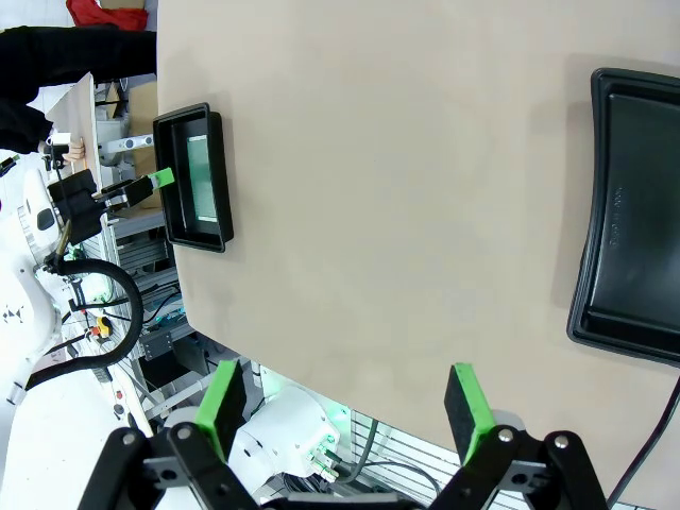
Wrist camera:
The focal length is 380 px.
The range from the camera to the bare tray at <627, 213> is 8 inches.
Between the spot at pixel <269, 163> and the bare tray at <627, 213>, the distance is 14 inches.
Depth-wise, of the spot at pixel <162, 35> and the spot at pixel <43, 461>, the nearer is the spot at pixel <162, 35>.
Straight-line distance, the spot at pixel <493, 241> to the spot at pixel <398, 462>: 20 inches.
The distance from the camera to the spot at pixel <269, 163> is 16 inches.
Of the spot at pixel <493, 241> and the spot at pixel <299, 338>, the shallower in depth is the spot at pixel <493, 241>.
The spot at pixel <299, 338> and the spot at pixel <201, 344> are 74 inches apart.
